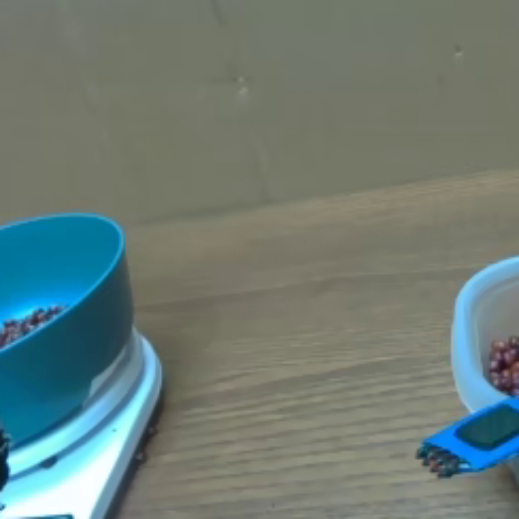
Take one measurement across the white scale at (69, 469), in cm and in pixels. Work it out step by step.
True span ~ 5.2 cm
Opposite edges: (30, 442), (119, 487)
Apparent span = sqrt((119 - 30)**2 + (487 - 442)**2) = 100 px
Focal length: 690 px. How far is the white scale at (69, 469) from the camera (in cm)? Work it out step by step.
Distance from the camera = focal length * true span / apparent span = 690 * 5.2 / 100 = 35.9 cm
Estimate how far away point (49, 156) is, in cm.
66.7
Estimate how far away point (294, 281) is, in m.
0.518
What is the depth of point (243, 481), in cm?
34.7
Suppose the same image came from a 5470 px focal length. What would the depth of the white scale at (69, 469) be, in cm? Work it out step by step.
Distance from the camera = focal length * true span / apparent span = 5470 * 5.2 / 100 = 284.4 cm
